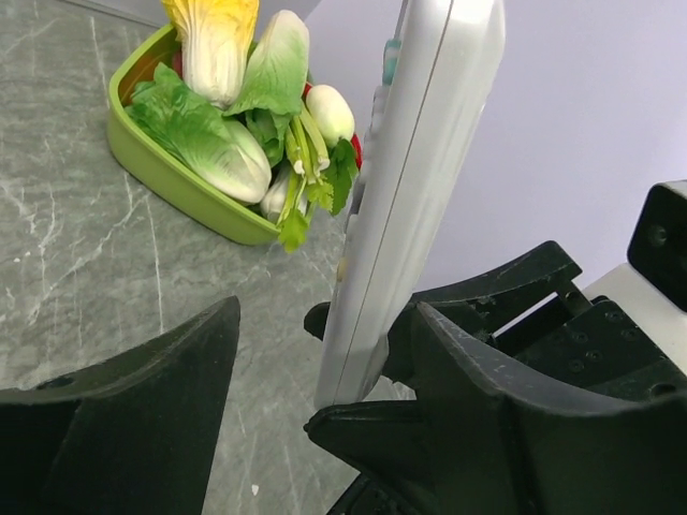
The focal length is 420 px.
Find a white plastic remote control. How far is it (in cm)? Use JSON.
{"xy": [442, 58], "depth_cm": 7.6}
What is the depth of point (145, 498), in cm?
8.1
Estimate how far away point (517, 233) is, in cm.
67.7
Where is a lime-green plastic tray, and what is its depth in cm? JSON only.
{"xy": [136, 152], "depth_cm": 45.1}
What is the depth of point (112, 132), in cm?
45.6
